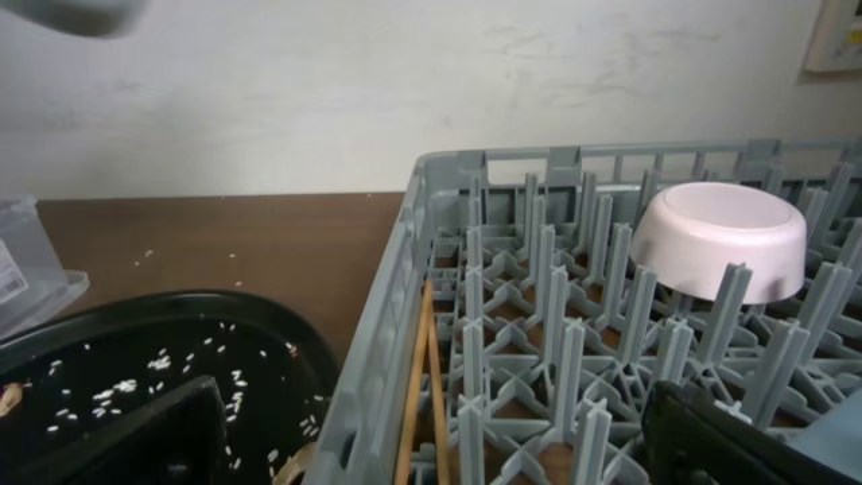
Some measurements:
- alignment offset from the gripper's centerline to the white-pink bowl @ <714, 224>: right: 20 cm, then down: 4 cm
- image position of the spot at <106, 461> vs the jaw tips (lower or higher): lower
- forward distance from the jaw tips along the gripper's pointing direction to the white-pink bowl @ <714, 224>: 21 cm
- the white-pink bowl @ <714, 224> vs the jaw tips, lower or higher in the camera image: higher
